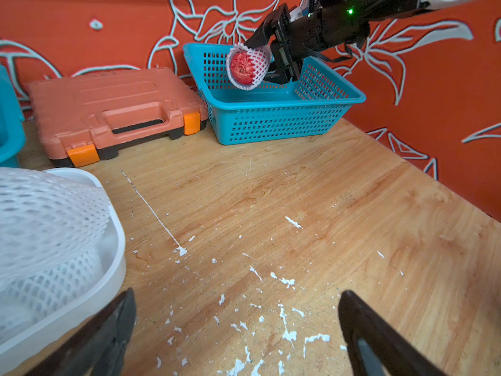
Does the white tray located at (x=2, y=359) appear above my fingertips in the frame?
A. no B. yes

A.

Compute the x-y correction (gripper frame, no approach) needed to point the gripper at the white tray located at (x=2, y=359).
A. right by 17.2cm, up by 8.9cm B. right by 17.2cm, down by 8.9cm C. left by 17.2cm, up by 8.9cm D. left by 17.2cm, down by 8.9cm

D.

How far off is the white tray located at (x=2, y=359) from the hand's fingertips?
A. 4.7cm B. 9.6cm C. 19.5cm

C.

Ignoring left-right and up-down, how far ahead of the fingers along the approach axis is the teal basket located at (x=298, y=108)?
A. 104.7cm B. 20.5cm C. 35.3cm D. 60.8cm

C.

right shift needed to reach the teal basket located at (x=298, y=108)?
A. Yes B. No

A.

